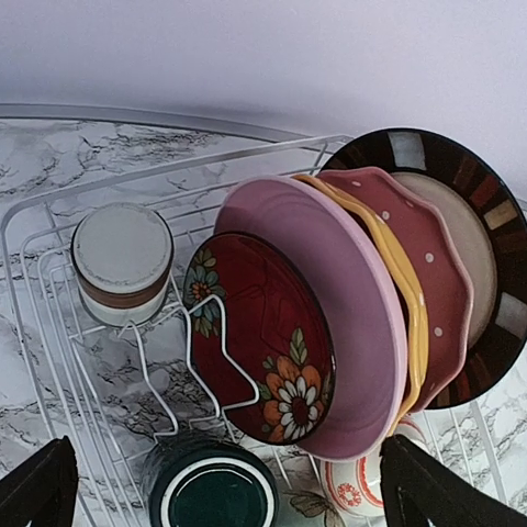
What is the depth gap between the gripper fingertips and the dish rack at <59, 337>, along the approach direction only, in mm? 192 millimeters ahead.
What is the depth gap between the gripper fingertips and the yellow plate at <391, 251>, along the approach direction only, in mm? 98 millimeters ahead.
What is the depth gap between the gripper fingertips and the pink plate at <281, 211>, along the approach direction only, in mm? 145 millimeters ahead.
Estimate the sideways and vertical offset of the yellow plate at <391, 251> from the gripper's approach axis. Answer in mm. Move 82 millimeters right and 25 millimeters up.
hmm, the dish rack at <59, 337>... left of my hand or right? Left for the dish rack at <59, 337>.
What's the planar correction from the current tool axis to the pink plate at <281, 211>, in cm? It's 3.2 centimeters right and 3.2 centimeters up.
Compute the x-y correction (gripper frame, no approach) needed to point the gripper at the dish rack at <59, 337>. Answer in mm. The gripper should go 149 millimeters left and 93 millimeters down.
